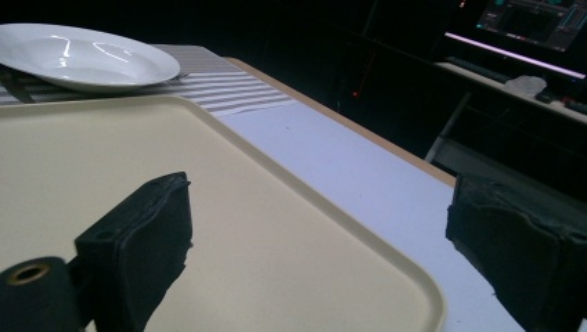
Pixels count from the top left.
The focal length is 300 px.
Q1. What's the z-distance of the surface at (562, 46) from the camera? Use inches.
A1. The surface at (562, 46) sits about 50.2 in away.

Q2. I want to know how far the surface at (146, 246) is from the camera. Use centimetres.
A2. About 6.6 cm.

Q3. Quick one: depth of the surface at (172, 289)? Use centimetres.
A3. Close to 18.5 cm.

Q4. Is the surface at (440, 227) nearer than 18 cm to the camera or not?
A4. No.

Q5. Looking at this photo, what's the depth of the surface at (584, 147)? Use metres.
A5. I'd estimate 1.315 m.

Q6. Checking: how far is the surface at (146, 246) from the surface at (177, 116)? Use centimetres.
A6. Straight line: 33.0 cm.

